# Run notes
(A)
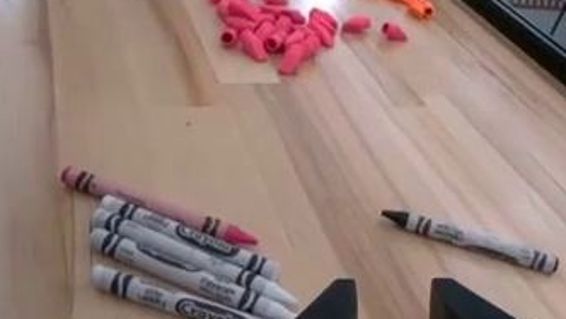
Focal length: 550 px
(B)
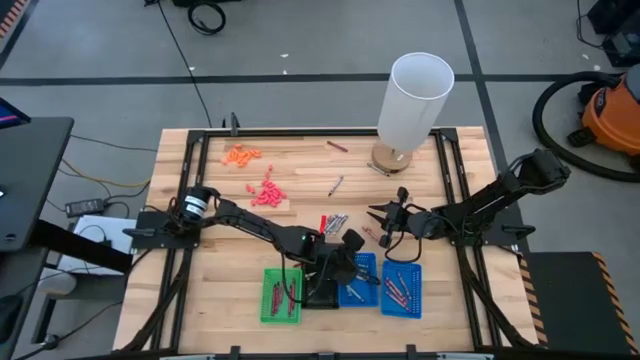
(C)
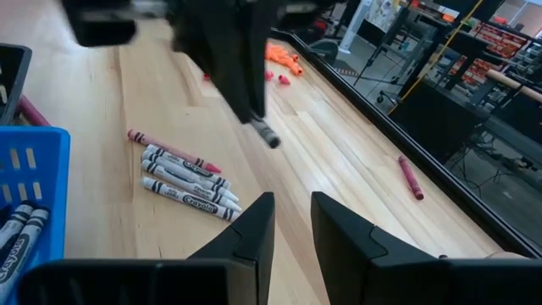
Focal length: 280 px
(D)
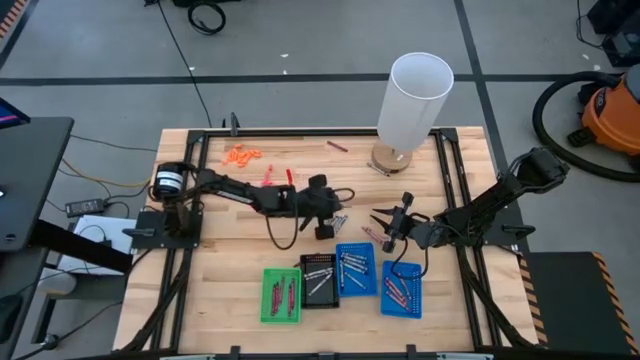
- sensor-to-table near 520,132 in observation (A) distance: 37.2 cm
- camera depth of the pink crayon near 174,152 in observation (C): 25.1 cm
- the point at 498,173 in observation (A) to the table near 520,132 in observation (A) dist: 6.3 cm
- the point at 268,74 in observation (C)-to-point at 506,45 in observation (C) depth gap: 210.3 cm
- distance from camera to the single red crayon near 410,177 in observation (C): 36.8 cm
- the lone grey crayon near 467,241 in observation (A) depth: 26.4 cm
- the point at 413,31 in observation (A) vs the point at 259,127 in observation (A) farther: the point at 413,31 in observation (A)
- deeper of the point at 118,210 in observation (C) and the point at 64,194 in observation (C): the point at 118,210 in observation (C)
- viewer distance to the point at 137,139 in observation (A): 29.6 cm
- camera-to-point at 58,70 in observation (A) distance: 33.6 cm
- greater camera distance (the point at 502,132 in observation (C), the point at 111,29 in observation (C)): the point at 502,132 in observation (C)
